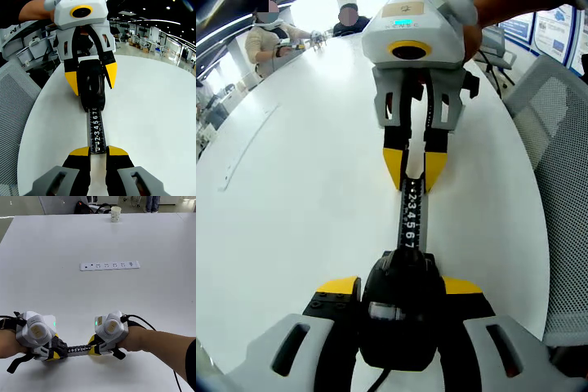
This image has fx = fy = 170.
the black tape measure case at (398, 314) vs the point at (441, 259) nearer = the black tape measure case at (398, 314)
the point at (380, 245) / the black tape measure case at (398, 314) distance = 0.104 m
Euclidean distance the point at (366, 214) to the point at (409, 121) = 0.109 m
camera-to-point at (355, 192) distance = 0.205 m
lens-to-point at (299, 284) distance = 0.159 m
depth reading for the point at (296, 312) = 0.142 m
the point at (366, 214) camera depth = 0.190 m
